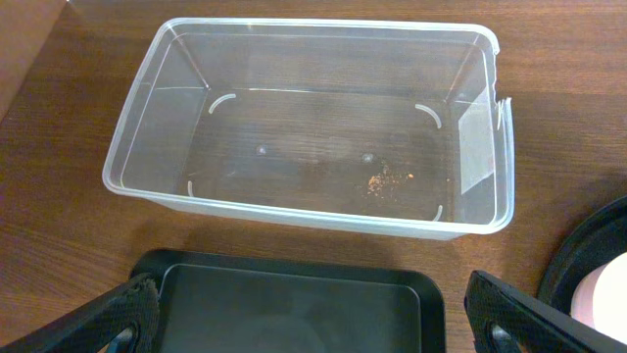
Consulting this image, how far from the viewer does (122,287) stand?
0.261ft

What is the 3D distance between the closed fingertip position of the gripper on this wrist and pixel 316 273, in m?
0.215

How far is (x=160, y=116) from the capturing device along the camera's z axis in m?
0.318

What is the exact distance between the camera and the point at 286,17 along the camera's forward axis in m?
0.440

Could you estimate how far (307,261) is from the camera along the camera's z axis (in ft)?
1.020

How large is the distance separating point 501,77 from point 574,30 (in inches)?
4.57

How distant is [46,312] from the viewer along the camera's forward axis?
0.319m

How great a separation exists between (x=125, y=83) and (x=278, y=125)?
22.6cm

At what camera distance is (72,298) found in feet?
1.054

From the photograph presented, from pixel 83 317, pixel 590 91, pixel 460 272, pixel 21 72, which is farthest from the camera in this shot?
pixel 21 72

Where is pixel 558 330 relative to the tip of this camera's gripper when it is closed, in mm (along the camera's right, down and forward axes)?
(50, -2, -31)

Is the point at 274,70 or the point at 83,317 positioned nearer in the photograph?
the point at 83,317

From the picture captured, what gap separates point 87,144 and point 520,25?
22.02 inches

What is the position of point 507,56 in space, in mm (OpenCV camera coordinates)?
(231, -145, 379)

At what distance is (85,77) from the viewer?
17.09 inches

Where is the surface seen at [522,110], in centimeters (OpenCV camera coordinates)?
(23.0, -7.4, 35.1)

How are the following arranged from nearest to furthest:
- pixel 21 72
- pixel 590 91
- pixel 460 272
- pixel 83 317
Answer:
1. pixel 83 317
2. pixel 460 272
3. pixel 590 91
4. pixel 21 72

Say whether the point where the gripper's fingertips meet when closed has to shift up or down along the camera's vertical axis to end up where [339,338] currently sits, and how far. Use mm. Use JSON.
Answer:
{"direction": "down", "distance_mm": 110}

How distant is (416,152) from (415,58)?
0.096 meters

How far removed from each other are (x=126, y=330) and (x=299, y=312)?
0.760 feet

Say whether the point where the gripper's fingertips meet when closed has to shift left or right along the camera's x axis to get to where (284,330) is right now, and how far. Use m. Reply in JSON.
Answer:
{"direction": "left", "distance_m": 0.028}

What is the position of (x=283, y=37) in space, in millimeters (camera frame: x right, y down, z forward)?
(-32, -138, 314)

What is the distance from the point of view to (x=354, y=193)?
33.2cm

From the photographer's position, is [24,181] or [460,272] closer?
[460,272]

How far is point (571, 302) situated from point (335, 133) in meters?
0.267

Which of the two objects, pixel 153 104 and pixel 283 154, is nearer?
pixel 153 104

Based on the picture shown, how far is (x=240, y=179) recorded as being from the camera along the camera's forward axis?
35.2cm
